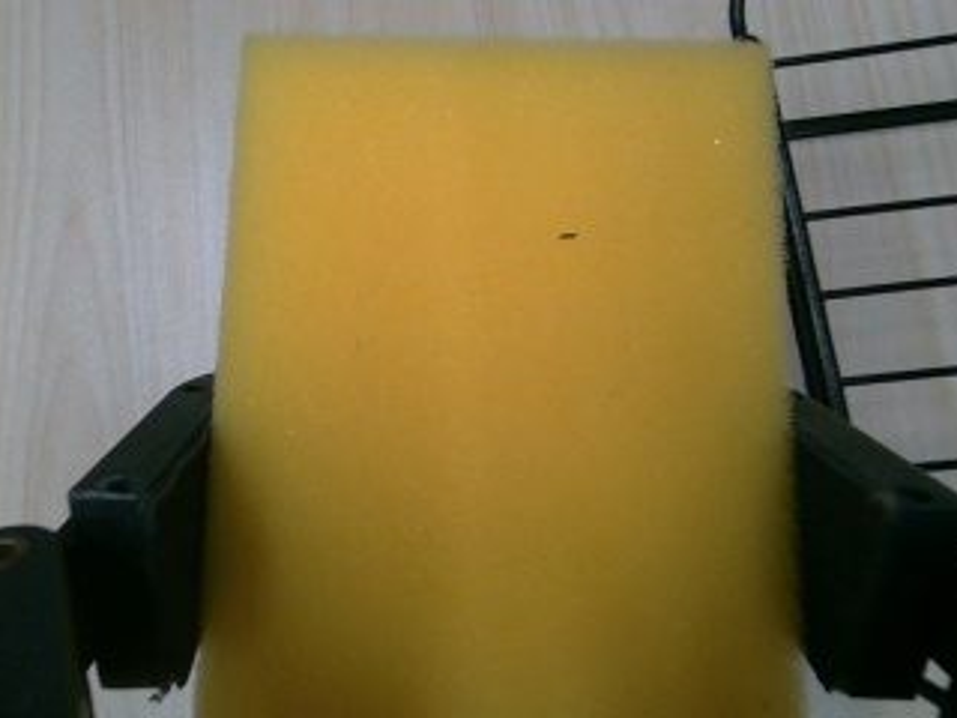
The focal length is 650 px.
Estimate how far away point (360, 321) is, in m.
0.068
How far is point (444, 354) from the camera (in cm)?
6.7
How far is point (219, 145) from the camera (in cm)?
18.2
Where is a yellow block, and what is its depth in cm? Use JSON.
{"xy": [500, 498], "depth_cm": 6.5}
